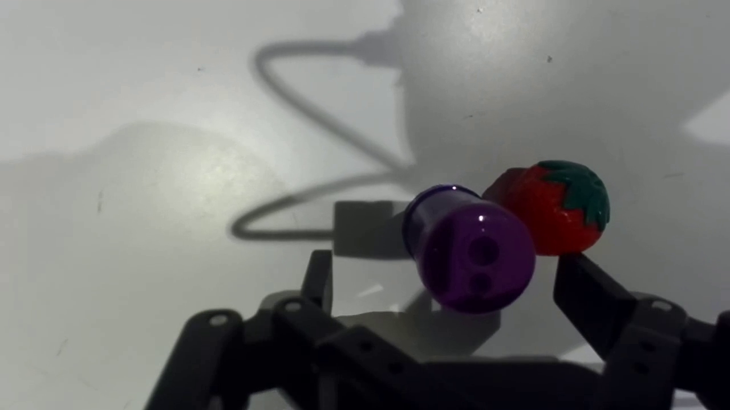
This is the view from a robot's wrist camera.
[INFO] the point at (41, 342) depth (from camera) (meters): 0.220
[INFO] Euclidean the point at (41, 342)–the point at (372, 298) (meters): 0.175
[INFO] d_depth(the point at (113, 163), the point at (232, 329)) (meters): 0.100
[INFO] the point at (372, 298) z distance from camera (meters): 0.223
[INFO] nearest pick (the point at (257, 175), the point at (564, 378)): point at (564, 378)
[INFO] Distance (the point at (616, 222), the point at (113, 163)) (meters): 0.256
